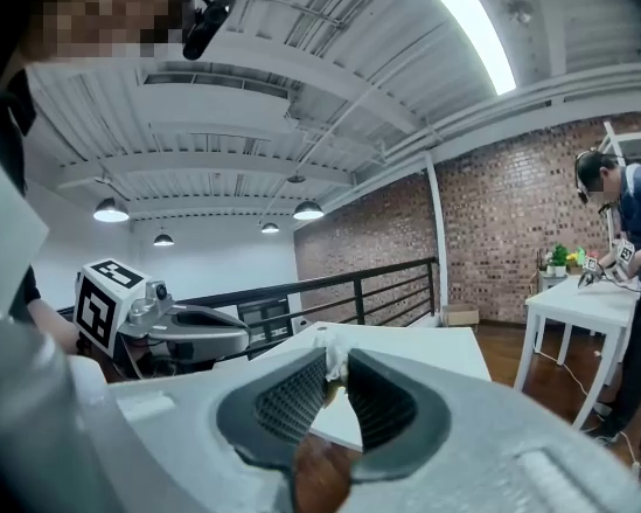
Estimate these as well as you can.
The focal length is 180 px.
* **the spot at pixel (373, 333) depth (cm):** 74.7
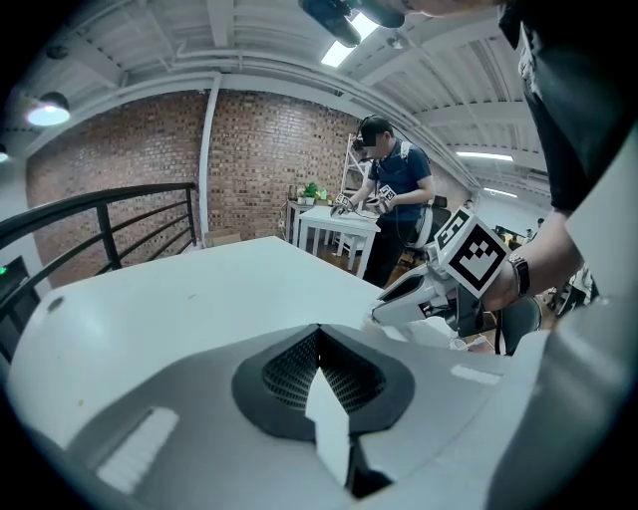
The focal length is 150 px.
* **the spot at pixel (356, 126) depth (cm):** 219.9
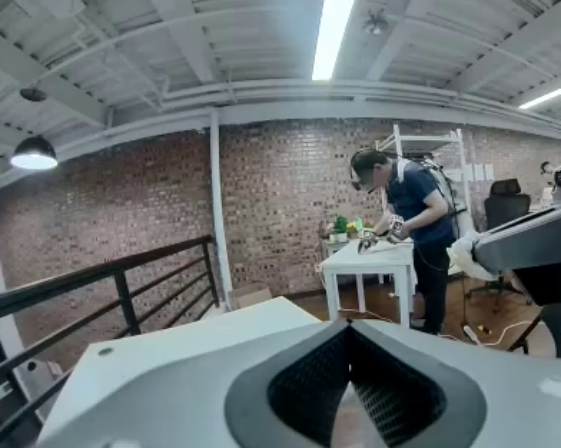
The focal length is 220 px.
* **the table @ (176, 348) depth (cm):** 64.4
